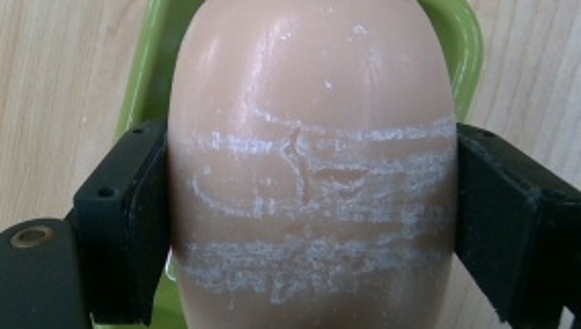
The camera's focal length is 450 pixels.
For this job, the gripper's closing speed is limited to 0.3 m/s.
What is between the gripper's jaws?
The jaws are on either side of a rounded, beige, oblong object.
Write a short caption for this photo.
A robot gripper holds a smooth beige object with whitish scuff marks above a green tray on a wooden surface.
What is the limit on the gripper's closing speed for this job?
The gripper's closing speed is limited to 0.3 m/s.
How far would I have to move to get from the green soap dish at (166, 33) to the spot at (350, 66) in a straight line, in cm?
7.1 cm
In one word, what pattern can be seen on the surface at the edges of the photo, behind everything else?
Woodgrain
